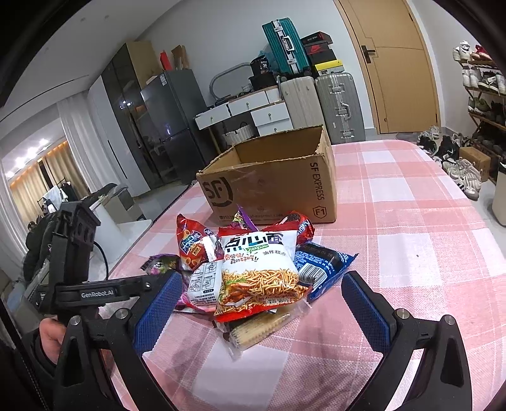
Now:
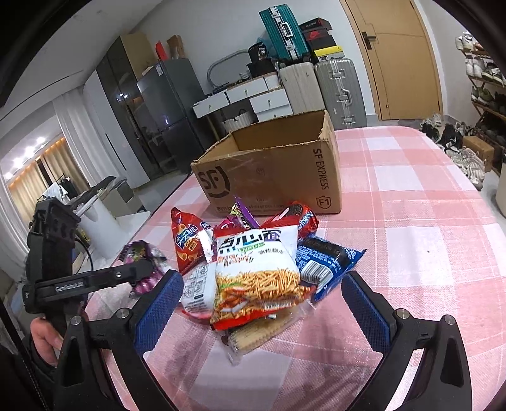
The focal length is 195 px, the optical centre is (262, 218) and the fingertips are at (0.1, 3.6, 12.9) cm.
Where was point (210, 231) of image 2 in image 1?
[213, 237]
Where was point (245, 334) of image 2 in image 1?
[246, 330]
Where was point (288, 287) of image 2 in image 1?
[289, 285]
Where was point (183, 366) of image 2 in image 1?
[185, 362]
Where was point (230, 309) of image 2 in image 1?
[234, 303]
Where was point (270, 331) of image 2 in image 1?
[269, 327]
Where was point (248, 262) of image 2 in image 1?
[253, 261]
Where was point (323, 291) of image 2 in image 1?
[317, 291]
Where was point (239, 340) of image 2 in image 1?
[240, 335]
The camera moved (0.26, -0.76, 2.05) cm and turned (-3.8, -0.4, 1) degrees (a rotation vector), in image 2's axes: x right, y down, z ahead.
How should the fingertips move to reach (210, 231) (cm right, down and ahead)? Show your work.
In image 1: (213, 237)
Lens distortion: small
Corrected for the turn = (213, 237) rotated by (3.8, 0.4, -1) degrees = (215, 225)
Parallax in y = 225 − 231 = -6 px, too small to triangulate
Depth by eye ≈ 25.7 cm
Right of the camera ≈ -7.0 cm
Down from the camera ≈ 1.8 cm
Offset = (right, down, depth) − fingertips = (-7.0, 1.8, 25.7) − (0.1, 3.6, 12.9) = (-7.1, -1.8, 12.8) cm
If I closed now, would that point be between the fingertips? no
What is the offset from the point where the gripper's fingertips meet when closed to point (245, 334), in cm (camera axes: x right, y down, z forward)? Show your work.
In image 1: (246, 330)
Lens distortion: too large to triangulate
Depth by eye ≈ 15.5 cm
Right of the camera ≈ -1.5 cm
Down from the camera ≈ 10.7 cm
Offset = (right, down, depth) − fingertips = (-1.5, 10.7, 15.5) − (0.1, 3.6, 12.9) = (-1.6, 7.1, 2.6) cm
If I closed now, would that point be between the fingertips? no
